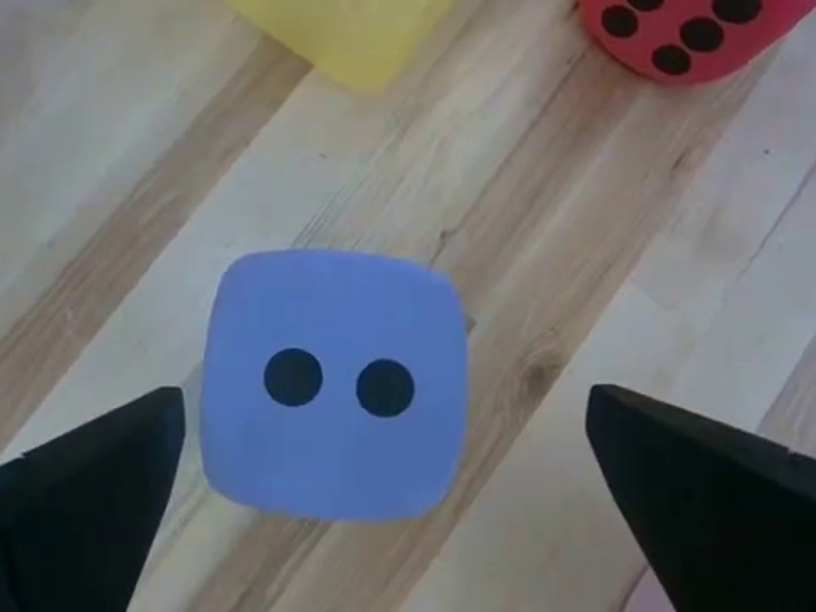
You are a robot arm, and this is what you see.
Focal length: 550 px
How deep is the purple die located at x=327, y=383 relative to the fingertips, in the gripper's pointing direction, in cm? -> 4.8
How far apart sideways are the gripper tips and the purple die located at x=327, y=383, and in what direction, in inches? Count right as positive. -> -0.6
